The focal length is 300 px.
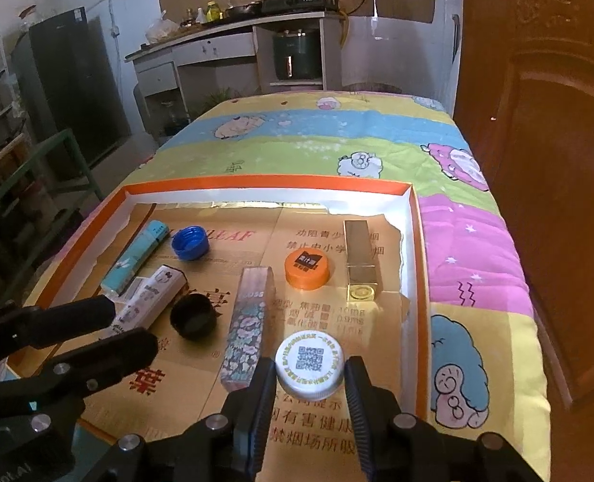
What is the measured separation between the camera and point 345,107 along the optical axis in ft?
1.569

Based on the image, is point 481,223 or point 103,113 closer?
point 481,223

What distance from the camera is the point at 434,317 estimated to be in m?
0.171

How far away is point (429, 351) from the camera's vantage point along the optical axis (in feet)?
0.402

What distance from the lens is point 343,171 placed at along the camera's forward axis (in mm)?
308

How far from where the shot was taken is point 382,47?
4.716 ft

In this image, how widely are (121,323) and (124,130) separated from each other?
289.6cm

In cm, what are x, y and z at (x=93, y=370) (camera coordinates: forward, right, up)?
(8.2, -7.7, -4.4)

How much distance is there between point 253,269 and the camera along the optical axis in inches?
7.40

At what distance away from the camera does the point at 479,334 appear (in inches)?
6.15

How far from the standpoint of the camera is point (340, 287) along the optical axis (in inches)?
7.58

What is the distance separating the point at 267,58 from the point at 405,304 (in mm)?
1538

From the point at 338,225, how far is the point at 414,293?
94 mm

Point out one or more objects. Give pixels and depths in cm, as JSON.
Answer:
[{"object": "white cap", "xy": [310, 364], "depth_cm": 11.1}, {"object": "orange-rimmed tray", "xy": [421, 300], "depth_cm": 15.0}, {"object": "floral tube", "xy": [246, 329], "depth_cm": 15.1}]

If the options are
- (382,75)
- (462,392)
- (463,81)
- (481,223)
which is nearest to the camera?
(462,392)

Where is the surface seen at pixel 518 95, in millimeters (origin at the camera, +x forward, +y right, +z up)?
(363, 375, 280)

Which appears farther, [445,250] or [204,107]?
[204,107]

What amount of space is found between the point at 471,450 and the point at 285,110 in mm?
539
